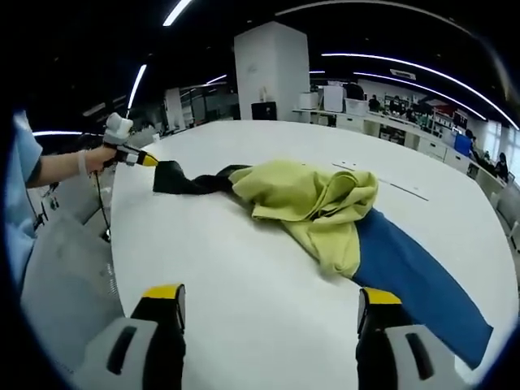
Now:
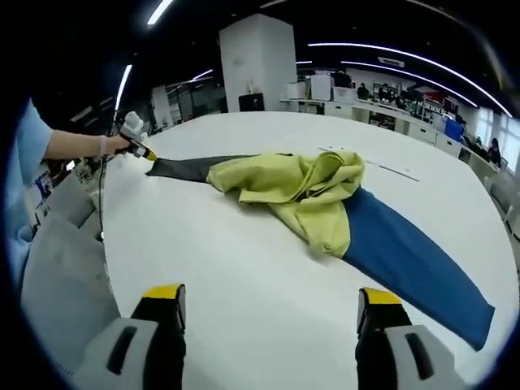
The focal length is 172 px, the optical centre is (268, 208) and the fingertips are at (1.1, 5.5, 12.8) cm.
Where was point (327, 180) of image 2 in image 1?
[340, 200]
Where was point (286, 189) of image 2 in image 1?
[299, 207]
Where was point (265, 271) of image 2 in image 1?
[275, 288]
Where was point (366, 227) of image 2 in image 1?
[375, 247]
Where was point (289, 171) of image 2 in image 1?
[303, 189]
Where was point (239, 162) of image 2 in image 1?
[253, 175]
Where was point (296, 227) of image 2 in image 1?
[307, 245]
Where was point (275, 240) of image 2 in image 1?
[286, 257]
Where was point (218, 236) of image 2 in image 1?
[230, 250]
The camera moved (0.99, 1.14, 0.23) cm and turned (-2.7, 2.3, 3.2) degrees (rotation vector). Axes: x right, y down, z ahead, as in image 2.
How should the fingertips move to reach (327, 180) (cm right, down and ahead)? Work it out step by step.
Same point in image 1: (340, 200)
Lens distortion: small
With the camera's turn undone = (340, 200) rotated by (2.7, -2.3, -3.2) degrees = (332, 188)
Shift in y = 188 - 180 = 8 px, too small to triangulate
Estimated depth ≈ 24.5 cm
Right of the camera ≈ 8.9 cm
Down from the camera ≈ -4.2 cm
Offset = (right, down, depth) - fingertips = (8.9, -4.2, 24.5) - (1.1, 5.5, 12.8) = (7.8, -9.7, 11.7) cm
Would the fingertips close on that exact spot? no
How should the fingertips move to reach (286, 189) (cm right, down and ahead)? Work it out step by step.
Same point in image 1: (299, 207)
Lens distortion: small
With the camera's turn undone = (299, 207) rotated by (2.7, -2.3, -3.2) degrees = (292, 197)
Shift in y = 197 - 189 = 8 px, too small to triangulate
Estimated depth ≈ 25.3 cm
Right of the camera = (x - centre x) × depth / focal length = (286 - 268) × 25.3 / 172 = 2.6 cm
Down from the camera = (y - centre y) × depth / focal length = (189 - 208) × 25.3 / 172 = -2.8 cm
Offset = (right, down, depth) - fingertips = (2.6, -2.8, 25.3) - (1.1, 5.5, 12.8) = (1.5, -8.3, 12.5) cm
Would the fingertips close on that exact spot? no
